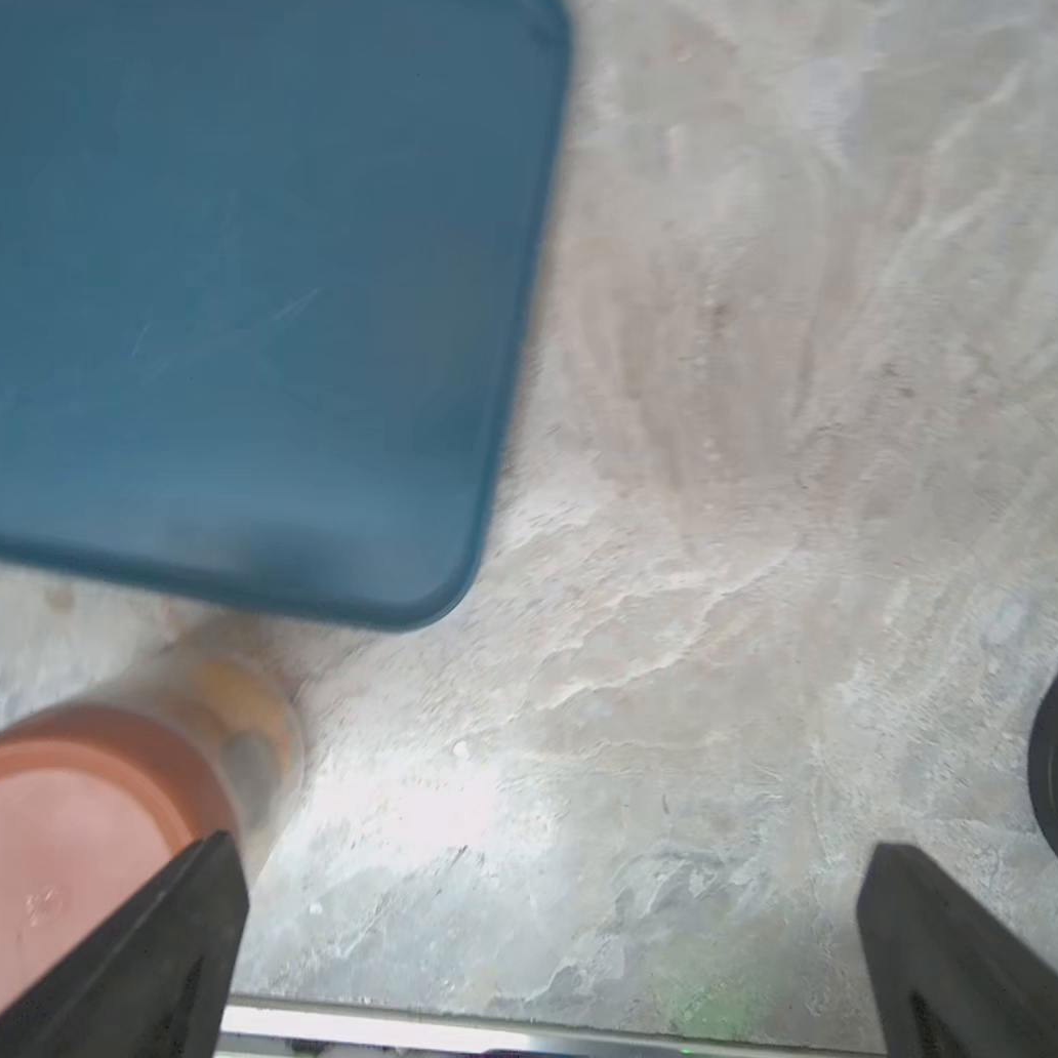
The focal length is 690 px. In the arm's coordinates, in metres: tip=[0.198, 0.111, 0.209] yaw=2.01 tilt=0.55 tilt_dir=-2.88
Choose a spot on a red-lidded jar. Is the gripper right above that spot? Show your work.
Red-lidded jar: at (22, 861)
Spot straight below the gripper: (504, 643)
Gap right in the picture ≈ -0.122 m
Gap up in the picture ≈ -0.031 m
Picture right, in the arm's axes = (cos(yaw), sin(yaw)) = (cos(2.01), sin(2.01)) = (-0.425, 0.905)
Picture up, in the arm's axes = (-sin(yaw), cos(yaw)) = (-0.905, -0.425)
Move = gap right × picture right + gap up × picture up = -0.122 × (-0.425, 0.905) + (-0.031) × (-0.905, -0.425) = (0.080, -0.097) m
New position = tip + move = (0.198, 0.111) + (0.080, -0.097) = (0.278, 0.014) m
Length of the move = √(0.080² + (-0.097)²) = 0.126 m
Lined up (within 0.02 m)? 0.126 ≥ 0.02, so no
